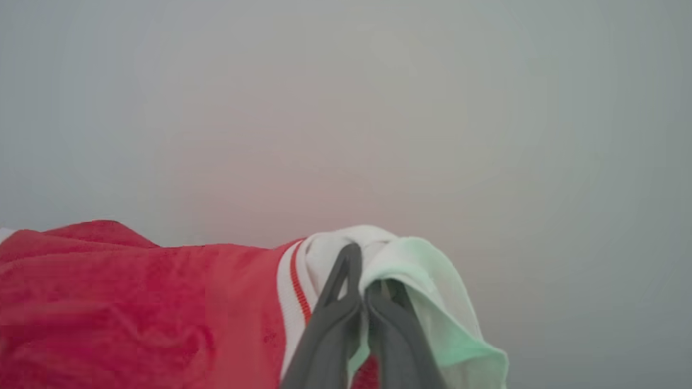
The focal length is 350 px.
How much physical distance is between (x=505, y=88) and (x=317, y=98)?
0.396 feet

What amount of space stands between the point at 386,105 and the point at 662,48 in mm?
147

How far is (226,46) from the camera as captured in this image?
9.39 inches

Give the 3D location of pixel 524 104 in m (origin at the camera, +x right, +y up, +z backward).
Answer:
(0.103, 0.052, -0.197)

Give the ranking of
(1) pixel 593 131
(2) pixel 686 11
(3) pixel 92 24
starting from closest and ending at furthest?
(2) pixel 686 11
(1) pixel 593 131
(3) pixel 92 24

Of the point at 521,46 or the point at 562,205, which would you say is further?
the point at 562,205

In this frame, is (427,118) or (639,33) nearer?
(639,33)

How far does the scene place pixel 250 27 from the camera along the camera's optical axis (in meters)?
0.224

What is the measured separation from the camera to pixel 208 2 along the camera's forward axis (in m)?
0.224

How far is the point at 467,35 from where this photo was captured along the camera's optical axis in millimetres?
188

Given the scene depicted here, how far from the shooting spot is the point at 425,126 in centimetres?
22.6

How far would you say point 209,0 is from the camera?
0.222m

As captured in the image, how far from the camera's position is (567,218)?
0.228 m

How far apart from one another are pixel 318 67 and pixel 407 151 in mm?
81

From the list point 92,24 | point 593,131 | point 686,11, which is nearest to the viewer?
point 686,11

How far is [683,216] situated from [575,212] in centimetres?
5.9

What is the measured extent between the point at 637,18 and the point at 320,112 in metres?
0.186

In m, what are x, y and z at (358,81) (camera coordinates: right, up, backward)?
(0.008, 0.072, -0.224)

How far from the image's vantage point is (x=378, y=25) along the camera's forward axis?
19.9 centimetres

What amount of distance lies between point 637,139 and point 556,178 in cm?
4.7

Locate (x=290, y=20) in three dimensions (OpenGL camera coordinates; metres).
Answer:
(-0.034, 0.106, -0.214)

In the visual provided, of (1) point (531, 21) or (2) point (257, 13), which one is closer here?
(1) point (531, 21)

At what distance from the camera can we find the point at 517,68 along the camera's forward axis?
0.188m
